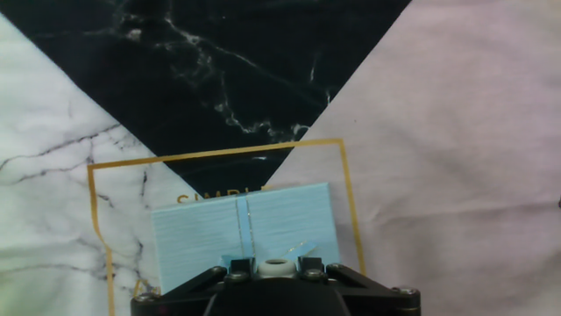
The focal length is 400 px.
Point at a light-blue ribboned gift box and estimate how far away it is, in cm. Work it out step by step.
Pixel: (269, 224)
Opposite edges: (157, 251), (333, 219)
Apparent size = sqrt((333 - 157)^2 + (251 - 219)^2) = 179 px
True size ≈ 15.4 cm
Depth = focal length * true size / apparent size = 400 * 15.4 / 179 = 34.4 cm
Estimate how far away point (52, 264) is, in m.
0.392
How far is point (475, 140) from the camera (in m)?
0.418
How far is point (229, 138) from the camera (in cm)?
40.6
